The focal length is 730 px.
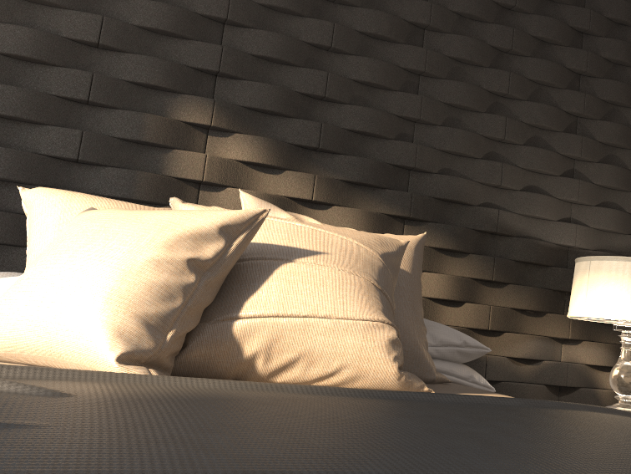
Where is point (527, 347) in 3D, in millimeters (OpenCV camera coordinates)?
(870, 456, 2964)

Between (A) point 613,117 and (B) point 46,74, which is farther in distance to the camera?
(A) point 613,117

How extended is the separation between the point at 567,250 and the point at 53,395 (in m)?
2.57

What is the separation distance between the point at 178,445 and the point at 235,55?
6.89 feet

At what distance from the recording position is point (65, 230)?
5.46ft

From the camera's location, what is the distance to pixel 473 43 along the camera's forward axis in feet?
9.81

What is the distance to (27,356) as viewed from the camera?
1.51m

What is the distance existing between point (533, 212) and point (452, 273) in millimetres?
457

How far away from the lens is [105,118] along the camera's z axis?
2.56 metres

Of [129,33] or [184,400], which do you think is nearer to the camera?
[184,400]

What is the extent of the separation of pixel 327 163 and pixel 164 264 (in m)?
1.39

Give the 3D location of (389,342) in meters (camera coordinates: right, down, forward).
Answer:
(0.16, 0.23, 1.63)

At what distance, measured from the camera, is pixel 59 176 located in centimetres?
251

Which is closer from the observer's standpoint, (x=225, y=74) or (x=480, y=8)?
(x=225, y=74)

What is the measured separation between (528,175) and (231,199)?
4.21ft

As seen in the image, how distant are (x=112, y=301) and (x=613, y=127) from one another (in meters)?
2.55

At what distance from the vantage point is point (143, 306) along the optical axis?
1428mm

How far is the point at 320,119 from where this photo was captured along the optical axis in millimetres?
2806

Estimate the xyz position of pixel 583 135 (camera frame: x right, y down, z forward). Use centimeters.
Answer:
(120, -45, 318)

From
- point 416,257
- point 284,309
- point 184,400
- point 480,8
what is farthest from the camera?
point 480,8

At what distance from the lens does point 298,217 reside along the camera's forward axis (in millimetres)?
2177

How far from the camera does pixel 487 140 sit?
3.02m

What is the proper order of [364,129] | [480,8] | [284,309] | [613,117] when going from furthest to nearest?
[613,117] > [480,8] > [364,129] > [284,309]
